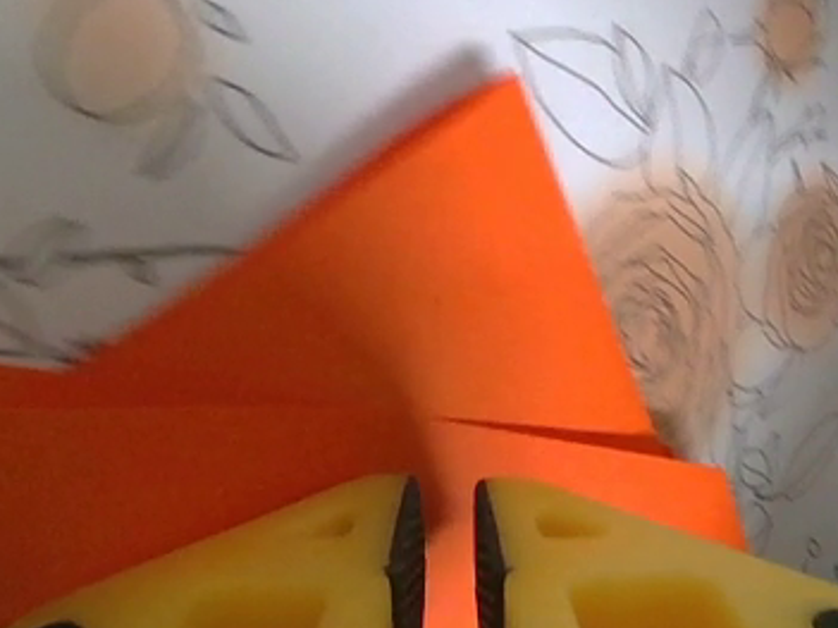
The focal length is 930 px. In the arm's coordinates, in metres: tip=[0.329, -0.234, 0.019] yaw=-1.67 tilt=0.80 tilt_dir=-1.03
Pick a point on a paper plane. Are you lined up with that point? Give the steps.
Paper plane: at (373, 321)
Going straight down, the gripper lands at: (442, 516)
Offset right in the picture ~ -0.008 m
Offset up in the picture ~ 0.021 m
Picture right, in the arm's axes = (cos(yaw), sin(yaw)) = (cos(-1.67), sin(-1.67)) = (-0.099, -0.995)
Picture up, in the arm's axes = (-sin(yaw), cos(yaw)) = (0.995, -0.099)
Move = offset right * picture right + offset up * picture up = -0.008 * (-0.099, -0.995) + 0.021 * (0.995, -0.099) = (0.022, 0.006) m
Goal = tip + move = (0.329, -0.234) + (0.022, 0.006) = (0.351, -0.228) m
Distance to move = sqrt(0.022**2 + 0.006**2) = 0.023 m
Lined up (within 0.02 m)? 0.023 >= 0.02, so no
